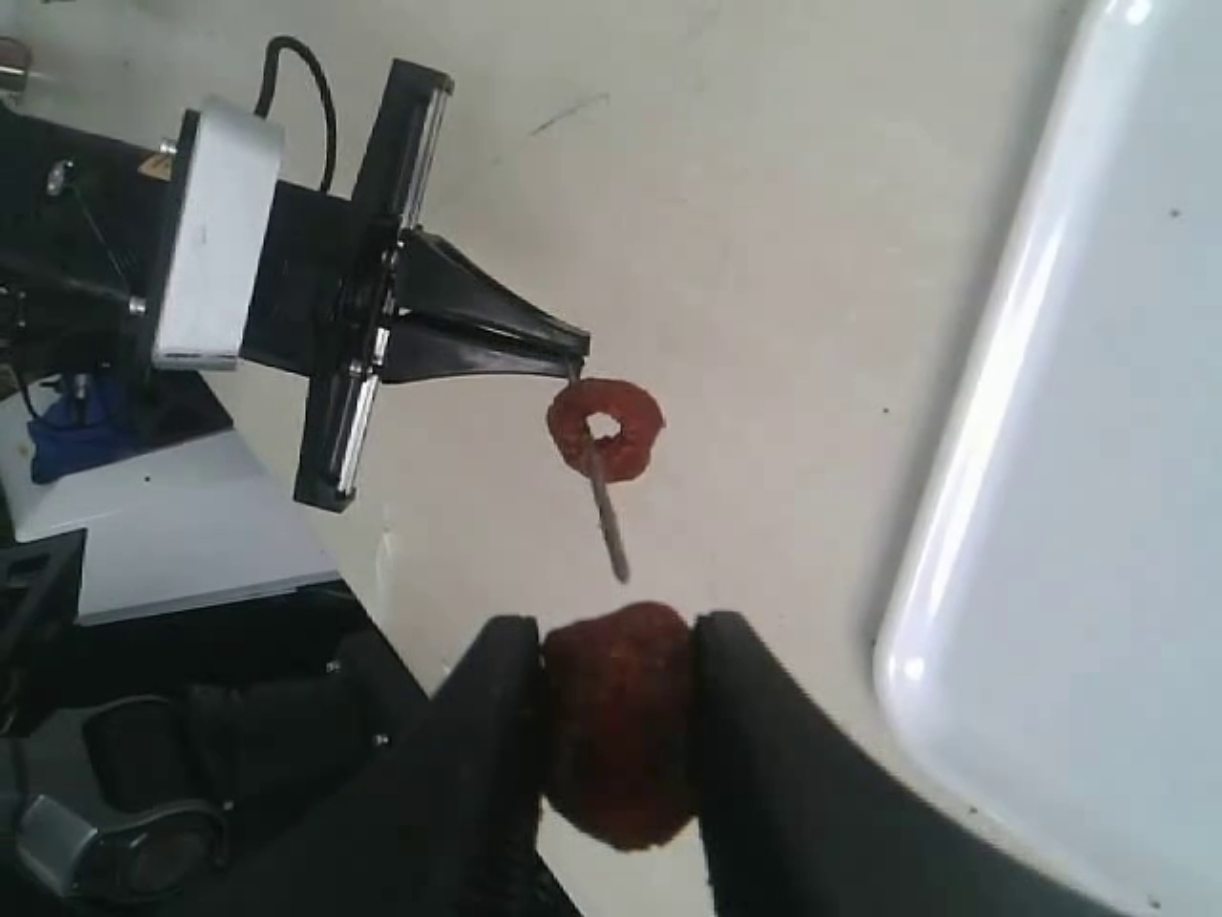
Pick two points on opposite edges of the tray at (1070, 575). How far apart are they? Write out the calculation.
Real size ≈ 22.2 cm
Opposite edges: (1048, 121), (1048, 860)
Size in pixels = 860 − 121 = 739 px
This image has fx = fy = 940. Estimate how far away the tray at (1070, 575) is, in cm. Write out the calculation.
Distance from the camera = focal length × real size / size in pixels = 940 × 22.2 / 739 = 28.2 cm
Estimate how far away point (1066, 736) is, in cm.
28.2
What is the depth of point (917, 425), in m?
0.319
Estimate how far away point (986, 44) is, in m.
0.303
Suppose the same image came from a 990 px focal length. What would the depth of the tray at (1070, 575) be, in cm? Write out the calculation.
Distance from the camera = focal length × real size / size in pixels = 990 × 22.2 / 739 = 29.7 cm
